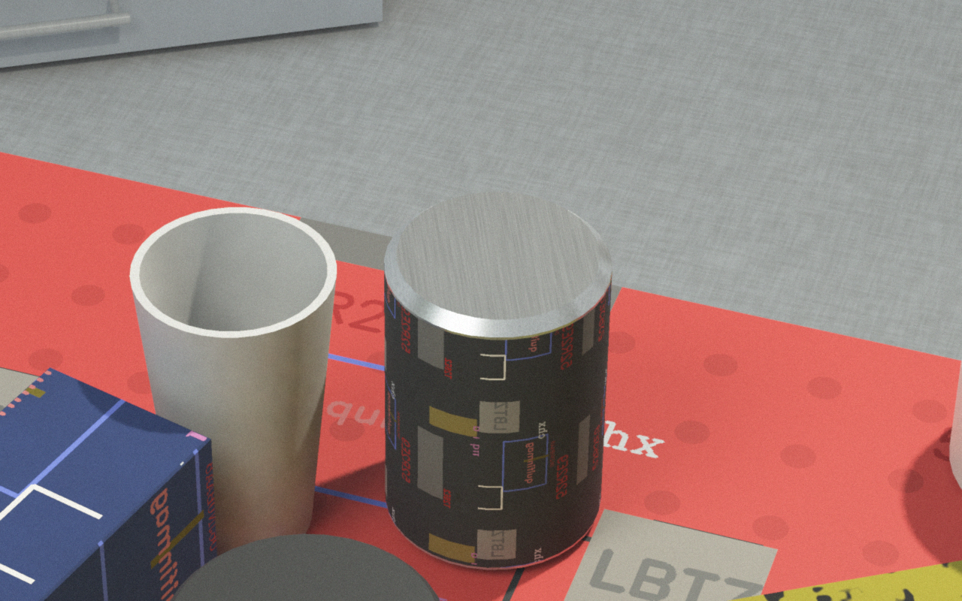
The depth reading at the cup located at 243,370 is forty-two inches.
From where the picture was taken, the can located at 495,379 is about forty-three inches away.
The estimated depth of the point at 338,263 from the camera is fifty inches.
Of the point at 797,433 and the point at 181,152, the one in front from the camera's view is the point at 797,433.
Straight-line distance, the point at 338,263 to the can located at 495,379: eight inches.
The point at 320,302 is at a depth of forty-three inches.
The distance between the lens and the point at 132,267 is forty-three inches.
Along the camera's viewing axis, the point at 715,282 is one hundred six inches out.
